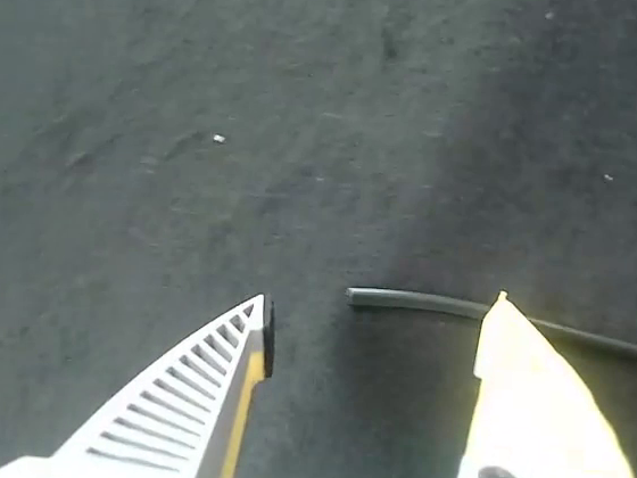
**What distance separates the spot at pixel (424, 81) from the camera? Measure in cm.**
approximately 18.6 centimetres

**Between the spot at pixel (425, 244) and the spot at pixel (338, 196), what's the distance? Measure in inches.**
approximately 1.4 inches

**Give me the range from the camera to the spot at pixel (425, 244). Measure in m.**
approximately 0.170 metres

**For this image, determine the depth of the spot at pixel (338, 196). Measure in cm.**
approximately 18.4 centimetres

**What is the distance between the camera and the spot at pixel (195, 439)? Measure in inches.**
approximately 3.5 inches

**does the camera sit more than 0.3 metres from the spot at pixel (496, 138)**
no

